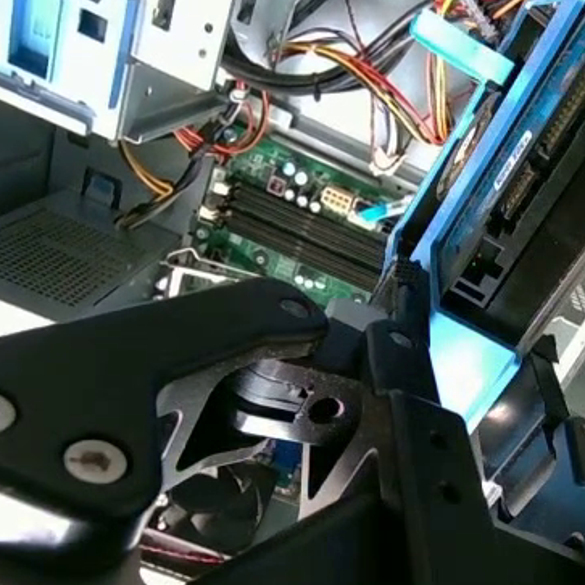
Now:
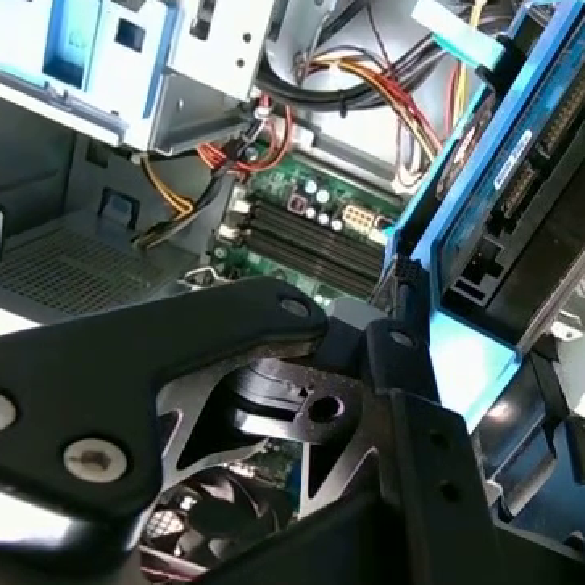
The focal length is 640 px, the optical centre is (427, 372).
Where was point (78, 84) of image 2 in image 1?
[43, 75]
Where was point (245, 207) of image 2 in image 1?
[225, 189]
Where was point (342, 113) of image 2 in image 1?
[316, 97]
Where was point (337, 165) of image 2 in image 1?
[315, 146]
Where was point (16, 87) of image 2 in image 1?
out of view
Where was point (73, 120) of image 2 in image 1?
[41, 109]
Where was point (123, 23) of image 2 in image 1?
[85, 13]
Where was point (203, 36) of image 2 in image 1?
[166, 26]
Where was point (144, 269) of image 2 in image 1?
[126, 251]
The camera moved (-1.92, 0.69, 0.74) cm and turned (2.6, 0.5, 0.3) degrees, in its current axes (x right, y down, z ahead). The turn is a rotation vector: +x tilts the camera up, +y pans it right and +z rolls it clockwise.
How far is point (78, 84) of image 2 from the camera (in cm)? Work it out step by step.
Same point in image 1: (43, 75)
Lens distortion: small
Corrected for the turn = (43, 75) rotated by (-2.6, -0.5, -0.3) degrees = (42, 110)
Disparity in x = 42 - 78 = -36 px
Pixels from centre = 42 - 427 = -385 px
Depth = (focal length * move right - pixels from centre * move ahead) / disparity = (640 * (-1.92) - (-385) * 0.74) / (-36) = (-1228.8 - (-284.9)) / (-36) = -943.9 / (-36) = 26.2 cm
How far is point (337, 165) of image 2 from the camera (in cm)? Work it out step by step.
Same point in image 1: (315, 146)
Lens distortion: small
Corrected for the turn = (315, 146) rotated by (-2.6, -0.5, -0.3) degrees = (310, 178)
Disparity in x = 310 - 337 = -27 px
Pixels from centre = 310 - 427 = -117 px
Depth = (focal length * move right - pixels from centre * move ahead) / disparity = (640 * (-1.92) - (-117) * 0.74) / (-27) = (-1228.8 - (-86.58)) / (-27) = -1142.22 / (-27) = 42.3 cm
